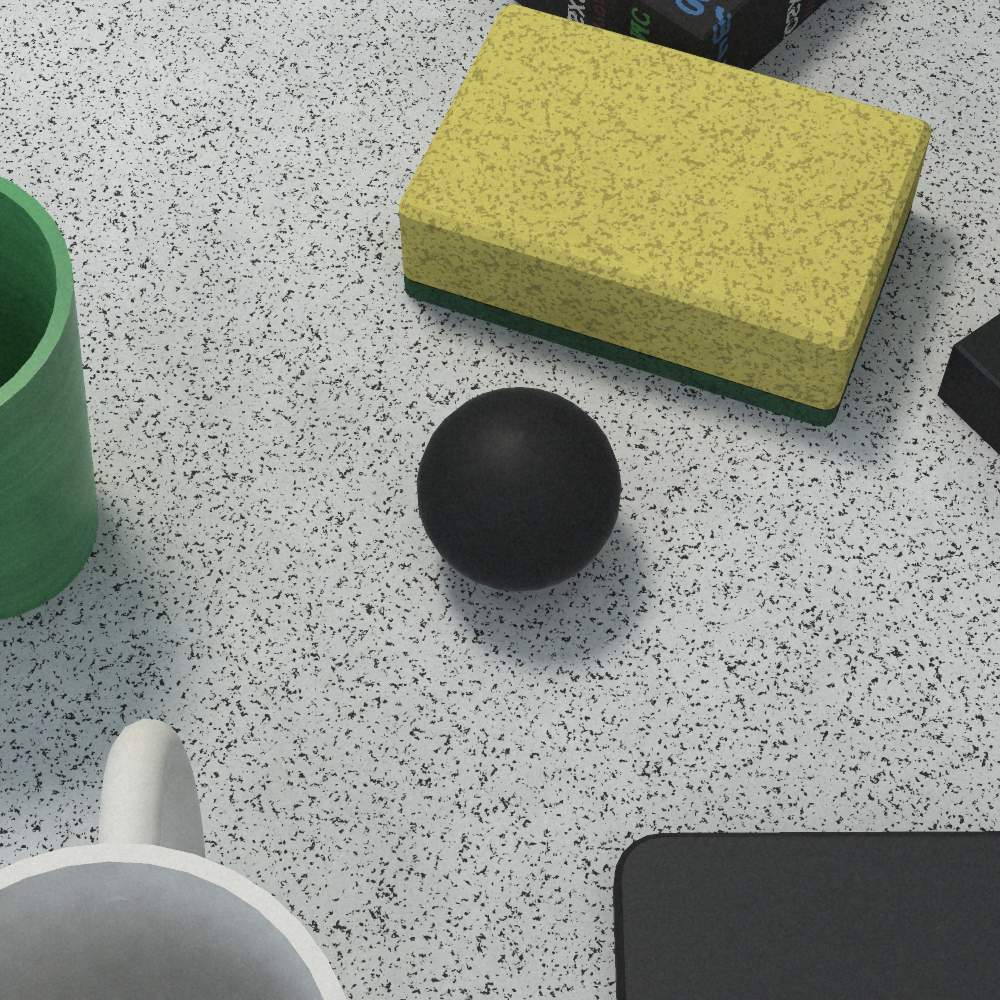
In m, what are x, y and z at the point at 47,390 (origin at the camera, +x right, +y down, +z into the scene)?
(-0.083, -0.020, 0.382)

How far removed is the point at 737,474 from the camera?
0.462 metres

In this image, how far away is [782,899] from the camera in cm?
40.3

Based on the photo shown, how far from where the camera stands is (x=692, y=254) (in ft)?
1.481

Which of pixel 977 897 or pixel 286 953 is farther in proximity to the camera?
pixel 977 897

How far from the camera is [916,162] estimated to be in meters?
0.466

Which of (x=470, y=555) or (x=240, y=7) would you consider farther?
(x=240, y=7)

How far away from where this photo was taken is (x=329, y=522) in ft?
1.495

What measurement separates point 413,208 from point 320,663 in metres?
0.103

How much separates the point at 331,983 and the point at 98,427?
199mm

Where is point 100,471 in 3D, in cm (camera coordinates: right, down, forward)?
(-8.9, -0.6, 46.3)

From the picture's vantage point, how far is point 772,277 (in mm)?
448

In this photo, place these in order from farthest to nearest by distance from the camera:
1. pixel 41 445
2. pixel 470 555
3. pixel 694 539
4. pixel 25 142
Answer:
pixel 25 142
pixel 694 539
pixel 470 555
pixel 41 445

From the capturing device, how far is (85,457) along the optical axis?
42.3cm

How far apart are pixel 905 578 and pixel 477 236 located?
11.9 cm

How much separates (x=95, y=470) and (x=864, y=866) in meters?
0.188

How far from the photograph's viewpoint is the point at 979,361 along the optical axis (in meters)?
0.451

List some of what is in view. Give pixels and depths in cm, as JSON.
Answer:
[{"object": "sponge", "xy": [663, 211], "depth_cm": 45.7}]
